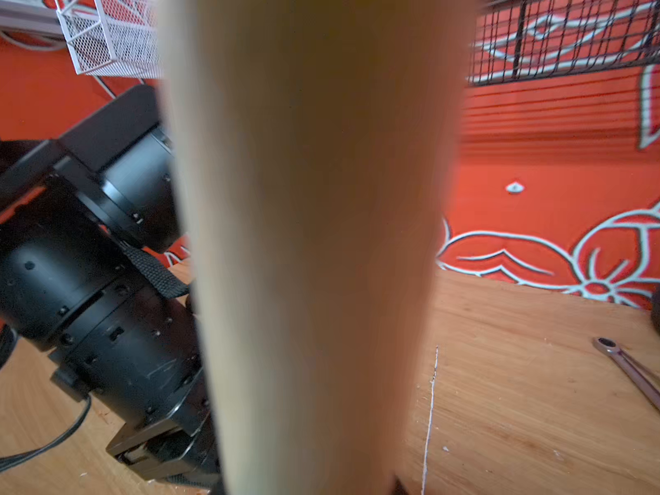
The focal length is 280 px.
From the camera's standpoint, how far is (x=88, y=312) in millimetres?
123

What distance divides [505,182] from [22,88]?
2.494 feet

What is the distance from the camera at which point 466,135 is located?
45.5 centimetres

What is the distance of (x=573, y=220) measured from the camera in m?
0.426

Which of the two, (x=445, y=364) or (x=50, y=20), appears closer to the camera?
(x=445, y=364)

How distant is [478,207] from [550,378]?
0.842 ft

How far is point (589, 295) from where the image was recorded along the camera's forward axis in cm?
44.6

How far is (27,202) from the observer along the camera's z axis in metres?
0.120

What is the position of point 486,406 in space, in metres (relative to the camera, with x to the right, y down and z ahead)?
(0.148, 0.141, 0.281)

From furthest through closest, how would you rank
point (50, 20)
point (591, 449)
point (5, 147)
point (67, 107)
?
point (67, 107) > point (50, 20) > point (591, 449) > point (5, 147)

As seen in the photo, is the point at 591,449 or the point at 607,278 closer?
the point at 591,449

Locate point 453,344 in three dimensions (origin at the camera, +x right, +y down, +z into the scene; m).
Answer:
(0.148, 0.110, 0.353)

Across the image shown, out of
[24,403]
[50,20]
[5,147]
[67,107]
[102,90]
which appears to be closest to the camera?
[5,147]

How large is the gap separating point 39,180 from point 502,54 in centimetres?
51.2

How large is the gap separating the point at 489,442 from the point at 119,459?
0.276 metres

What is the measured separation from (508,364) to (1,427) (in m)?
0.546

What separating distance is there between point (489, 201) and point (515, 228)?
0.184 ft

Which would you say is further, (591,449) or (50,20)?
(50,20)

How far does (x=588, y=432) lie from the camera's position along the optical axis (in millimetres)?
259

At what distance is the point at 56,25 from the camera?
391 mm

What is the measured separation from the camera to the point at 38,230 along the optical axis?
12.0 cm

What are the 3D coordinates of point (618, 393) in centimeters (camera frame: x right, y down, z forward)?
(27.2, 12.9, 29.0)

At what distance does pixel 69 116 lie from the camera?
0.438m
